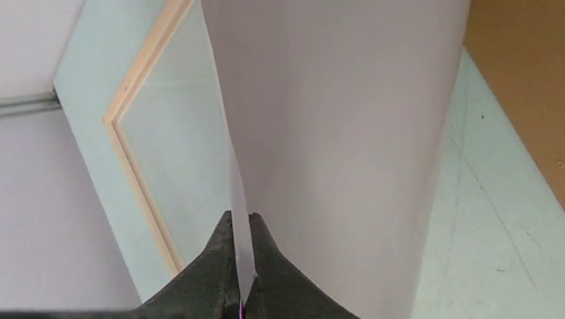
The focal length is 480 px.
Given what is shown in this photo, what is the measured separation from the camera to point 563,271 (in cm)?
35.2

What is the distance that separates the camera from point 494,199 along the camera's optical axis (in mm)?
376

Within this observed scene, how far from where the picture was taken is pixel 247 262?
103mm

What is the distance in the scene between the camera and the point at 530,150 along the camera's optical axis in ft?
1.151

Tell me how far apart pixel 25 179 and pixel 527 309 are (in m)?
0.866

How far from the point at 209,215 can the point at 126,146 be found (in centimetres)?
22.0

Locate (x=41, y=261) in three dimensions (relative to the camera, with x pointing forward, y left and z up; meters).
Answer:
(0.855, 0.446, -0.189)

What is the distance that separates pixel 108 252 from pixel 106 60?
1.296 feet

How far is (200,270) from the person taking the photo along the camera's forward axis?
0.321ft

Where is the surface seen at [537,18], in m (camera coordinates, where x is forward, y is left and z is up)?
(0.331, -0.168, 0.093)

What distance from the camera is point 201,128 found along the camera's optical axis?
2.021ft

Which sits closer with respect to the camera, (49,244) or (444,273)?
(444,273)

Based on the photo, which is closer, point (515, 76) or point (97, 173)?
point (515, 76)

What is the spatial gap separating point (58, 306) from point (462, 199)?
74.6 centimetres

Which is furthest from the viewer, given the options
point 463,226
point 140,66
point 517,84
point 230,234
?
point 140,66

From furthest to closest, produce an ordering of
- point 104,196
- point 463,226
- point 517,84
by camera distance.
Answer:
1. point 104,196
2. point 463,226
3. point 517,84

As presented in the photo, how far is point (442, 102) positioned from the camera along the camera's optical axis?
0.376m

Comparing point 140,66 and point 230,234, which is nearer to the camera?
point 230,234

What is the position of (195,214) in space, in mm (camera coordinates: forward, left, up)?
(665, 122, -77)

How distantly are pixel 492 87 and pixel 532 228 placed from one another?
0.106 m

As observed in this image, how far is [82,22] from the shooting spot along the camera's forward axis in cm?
79.4

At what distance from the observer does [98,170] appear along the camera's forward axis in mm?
865

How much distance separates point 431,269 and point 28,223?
752mm
